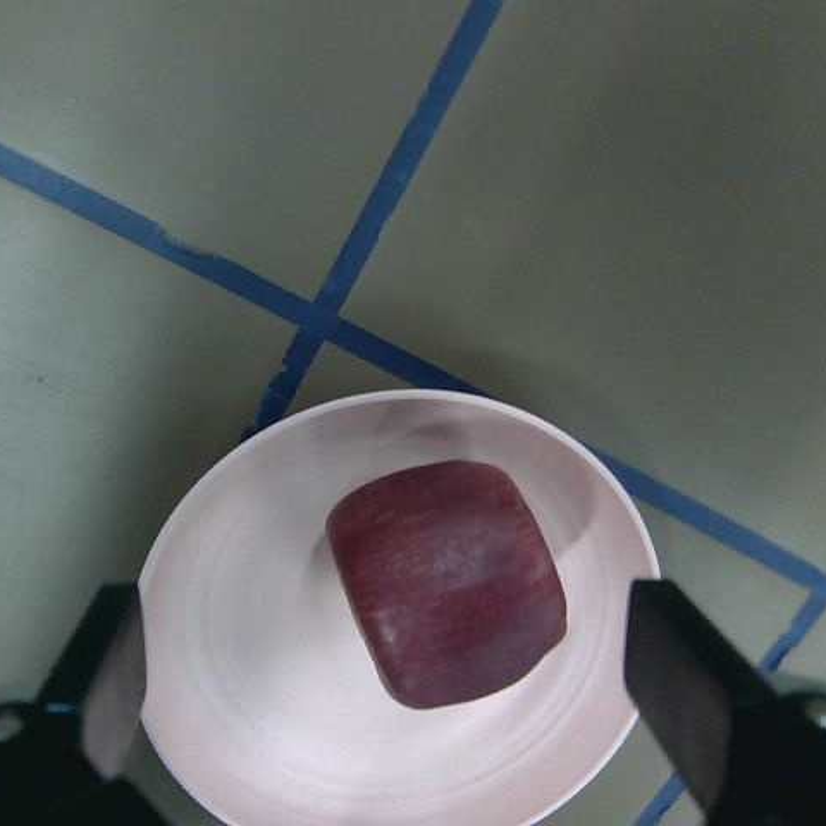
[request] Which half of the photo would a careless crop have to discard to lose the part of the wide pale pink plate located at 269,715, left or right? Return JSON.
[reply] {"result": "left"}
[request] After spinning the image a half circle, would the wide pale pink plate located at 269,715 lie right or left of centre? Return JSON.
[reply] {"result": "right"}
